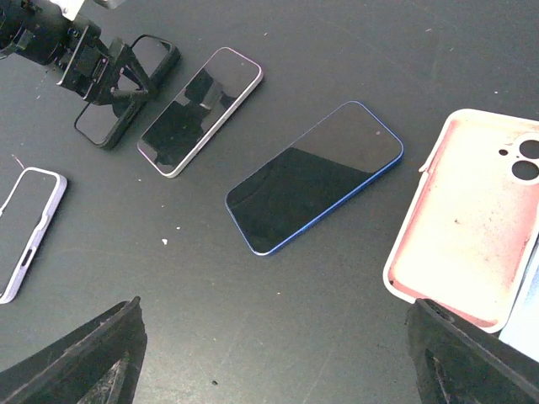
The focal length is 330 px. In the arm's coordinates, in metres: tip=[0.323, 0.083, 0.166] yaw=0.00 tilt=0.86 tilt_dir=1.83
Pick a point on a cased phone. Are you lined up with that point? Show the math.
Cased phone: at (29, 208)
Where the gripper would land if lowered vertically: (339, 325)
Offset right in the image ≈ -0.339 m
Offset up in the image ≈ 0.127 m
Image right, in the arm's axes = (cos(yaw), sin(yaw)) = (cos(0.00), sin(0.00)) = (1.000, 0.000)
Image up, in the arm's axes = (-sin(yaw), cos(yaw)) = (0.000, 1.000)
Move = offset right × image right + offset up × image up = -0.339 × (1.000, 0.000) + 0.127 × (0.000, 1.000) = (-0.339, 0.127) m
Target = tip + move = (0.323, 0.083) + (-0.339, 0.127) = (-0.016, 0.210) m
Length of the move = √((-0.339)² + 0.127²) = 0.362 m
Lined up (within 0.02 m)? 0.362 ≥ 0.02, so no
